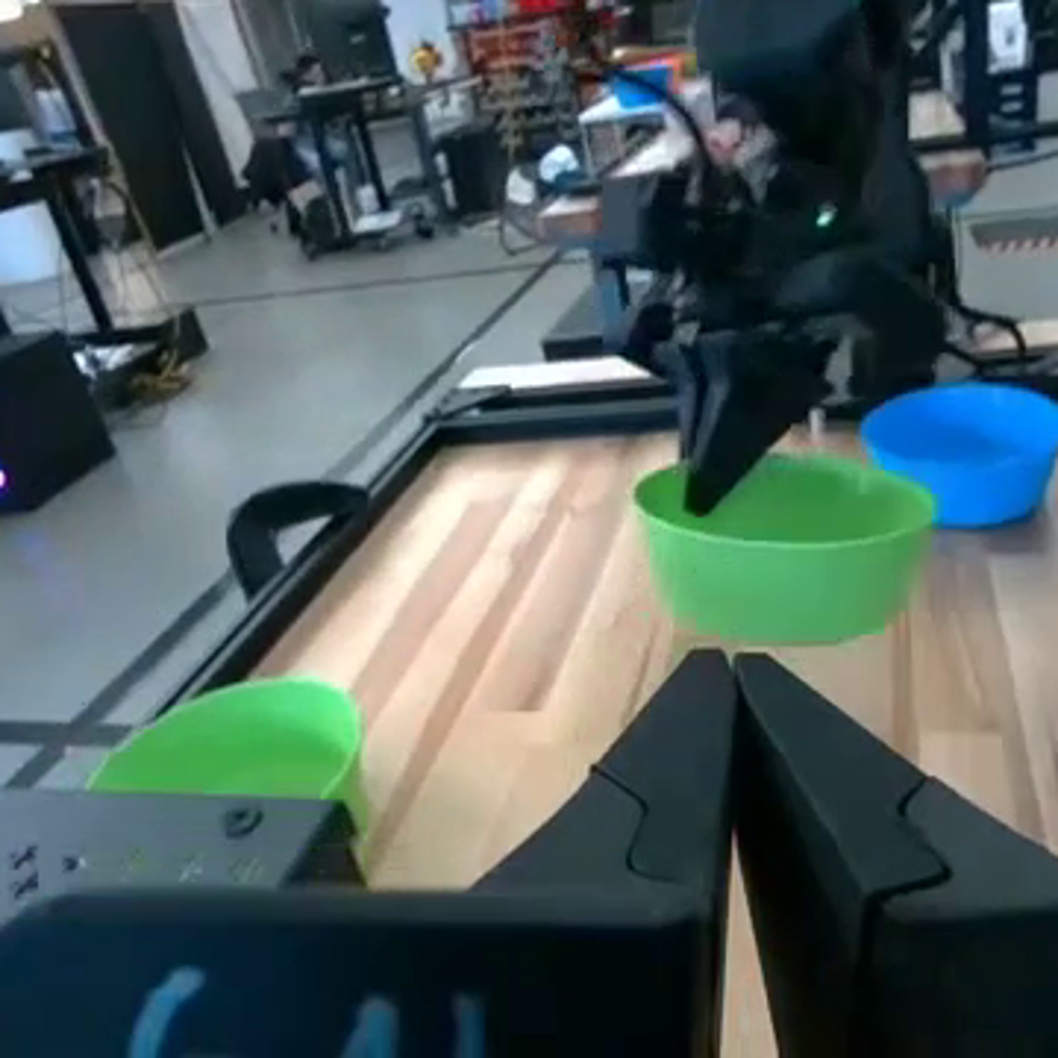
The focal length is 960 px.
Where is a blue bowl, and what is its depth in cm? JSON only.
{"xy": [974, 436], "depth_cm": 62.6}
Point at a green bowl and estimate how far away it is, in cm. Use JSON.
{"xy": [783, 571], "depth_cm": 36.1}
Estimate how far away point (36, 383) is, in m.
3.369
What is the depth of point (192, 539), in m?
2.917
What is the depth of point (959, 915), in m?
0.051
